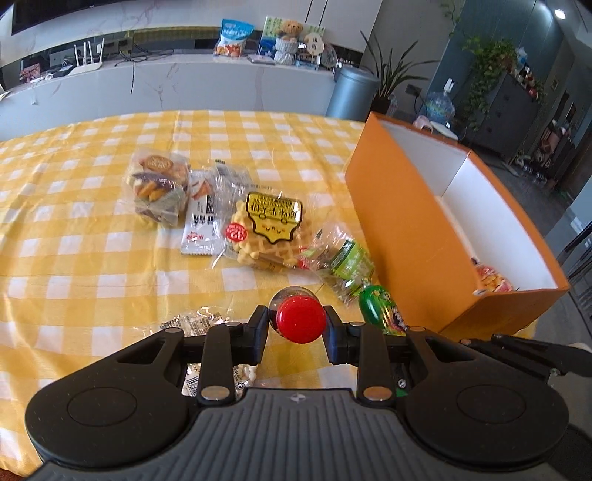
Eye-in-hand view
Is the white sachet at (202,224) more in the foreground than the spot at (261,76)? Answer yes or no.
Yes
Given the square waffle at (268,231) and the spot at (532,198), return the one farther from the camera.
spot at (532,198)
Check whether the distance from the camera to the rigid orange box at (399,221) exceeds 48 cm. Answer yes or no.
No
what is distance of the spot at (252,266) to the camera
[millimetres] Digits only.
254
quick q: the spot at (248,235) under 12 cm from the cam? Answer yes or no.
No
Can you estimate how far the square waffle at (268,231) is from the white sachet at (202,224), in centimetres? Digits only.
7.4
